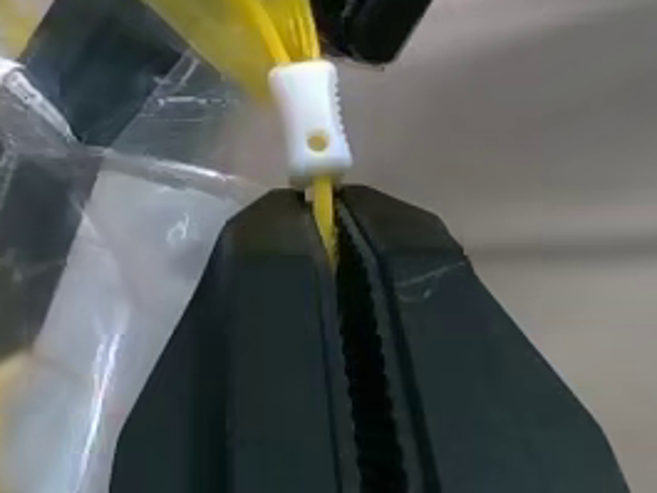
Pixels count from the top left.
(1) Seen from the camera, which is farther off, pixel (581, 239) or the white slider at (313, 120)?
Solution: Pixel (581, 239)
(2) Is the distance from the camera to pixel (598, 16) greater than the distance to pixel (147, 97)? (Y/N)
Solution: Y
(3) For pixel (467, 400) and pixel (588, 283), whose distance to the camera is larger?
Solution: Pixel (588, 283)
